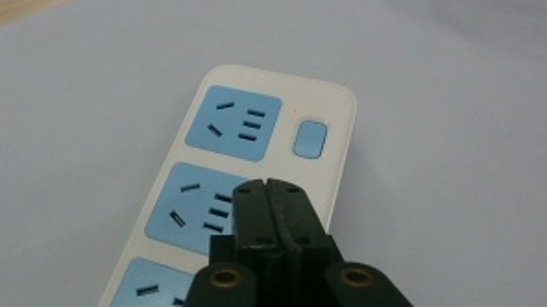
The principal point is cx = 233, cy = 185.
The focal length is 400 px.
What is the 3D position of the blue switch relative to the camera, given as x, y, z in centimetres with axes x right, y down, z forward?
[3.2, -1.9, 16.4]
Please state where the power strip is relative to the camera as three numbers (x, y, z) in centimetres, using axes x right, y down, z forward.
[0.6, -2.3, 16.9]
